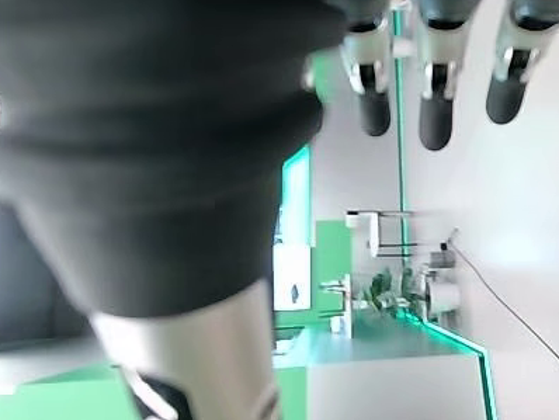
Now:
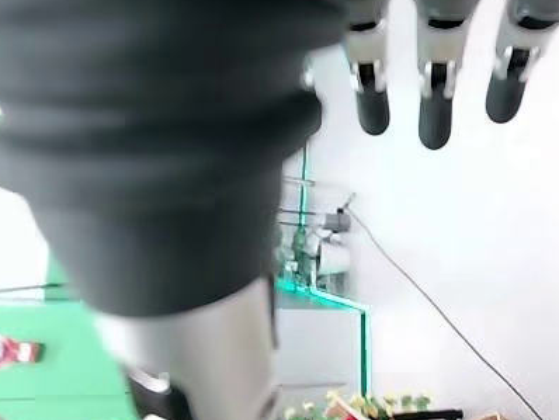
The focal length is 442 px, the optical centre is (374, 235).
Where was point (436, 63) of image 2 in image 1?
on the gripper
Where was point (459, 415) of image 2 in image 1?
out of view
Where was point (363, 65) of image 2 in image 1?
on the gripper
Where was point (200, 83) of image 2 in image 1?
on the gripper
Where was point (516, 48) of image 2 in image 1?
on the gripper
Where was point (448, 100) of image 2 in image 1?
on the gripper
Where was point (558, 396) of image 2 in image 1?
out of view
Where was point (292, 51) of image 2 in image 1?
on the gripper
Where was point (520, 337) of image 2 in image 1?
out of view
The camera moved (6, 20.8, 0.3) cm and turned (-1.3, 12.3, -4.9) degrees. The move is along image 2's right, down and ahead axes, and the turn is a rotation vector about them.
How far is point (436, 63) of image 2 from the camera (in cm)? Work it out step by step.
Match in image 1: it moves with the camera, so can't triangulate
Estimated depth ≈ 16.0 cm
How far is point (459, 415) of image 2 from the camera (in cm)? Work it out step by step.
Match in image 1: out of view, so can't triangulate
Estimated depth ≈ 153.5 cm
